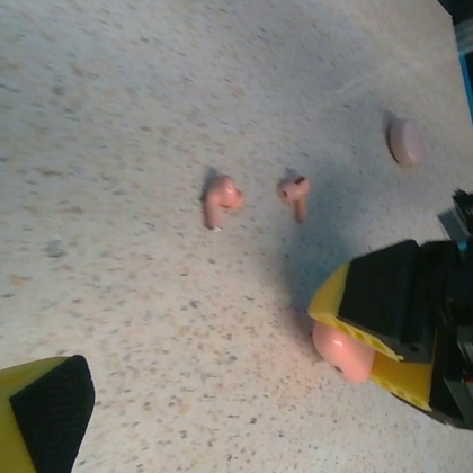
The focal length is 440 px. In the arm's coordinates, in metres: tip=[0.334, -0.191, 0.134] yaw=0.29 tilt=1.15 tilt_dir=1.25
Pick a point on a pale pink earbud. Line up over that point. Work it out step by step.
Pale pink earbud: at (223, 196)
Going straight down, the gripper lands at: (49, 383)
Error right in the image: about 0.068 m
Error up in the image: about 0.099 m
Image right, in the arm's axes = (cos(yaw), sin(yaw)) = (cos(0.29), sin(0.29)) = (0.958, 0.286)
Image up, in the arm's axes = (-sin(yaw), cos(yaw)) = (-0.286, 0.958)
Move = error right * image right + error up * image up = 0.068 * (0.958, 0.286) + 0.099 * (-0.286, 0.958) = (0.037, 0.114) m
New position = tip + move = (0.334, -0.191) + (0.037, 0.114) = (0.371, -0.077) m
Distance to move = sqrt(0.037^2 + 0.114^2) = 0.120 m
Lined up to begin with (within 0.02 m)? 0.120 >= 0.02, so no
